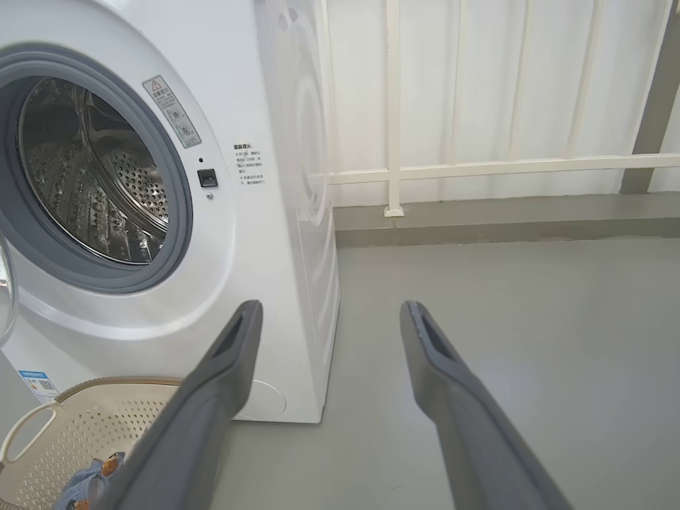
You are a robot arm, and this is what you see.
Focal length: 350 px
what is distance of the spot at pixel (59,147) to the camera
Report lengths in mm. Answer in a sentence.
The depth of the spot at pixel (59,147) is 533 mm.
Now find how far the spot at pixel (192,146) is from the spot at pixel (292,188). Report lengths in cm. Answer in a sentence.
The 3D distance between the spot at pixel (292,188) and the spot at pixel (192,146) comes to 12.4 cm.
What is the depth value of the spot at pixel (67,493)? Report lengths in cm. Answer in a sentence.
The estimated depth of the spot at pixel (67,493) from the camera is 44.8 cm.
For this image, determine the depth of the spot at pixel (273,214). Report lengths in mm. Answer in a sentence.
Looking through the camera, the spot at pixel (273,214) is about 407 mm away.
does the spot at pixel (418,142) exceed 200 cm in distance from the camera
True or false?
False.
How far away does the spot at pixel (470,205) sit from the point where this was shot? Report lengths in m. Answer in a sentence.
The camera sees the spot at pixel (470,205) at a depth of 1.292 m.
